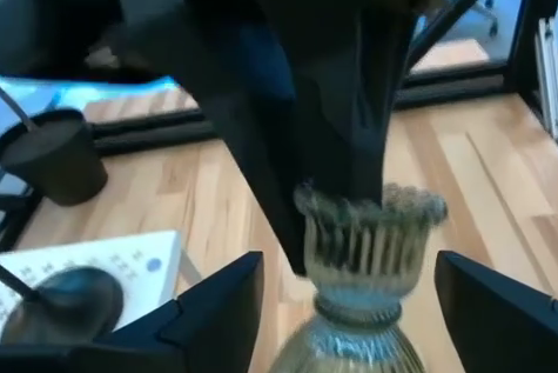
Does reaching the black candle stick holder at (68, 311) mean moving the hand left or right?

left

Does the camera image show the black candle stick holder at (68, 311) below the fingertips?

yes

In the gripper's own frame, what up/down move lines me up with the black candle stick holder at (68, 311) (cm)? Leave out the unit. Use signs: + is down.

7.4

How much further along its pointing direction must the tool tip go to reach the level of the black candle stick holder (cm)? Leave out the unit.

8.3

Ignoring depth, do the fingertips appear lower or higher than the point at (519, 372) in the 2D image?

higher

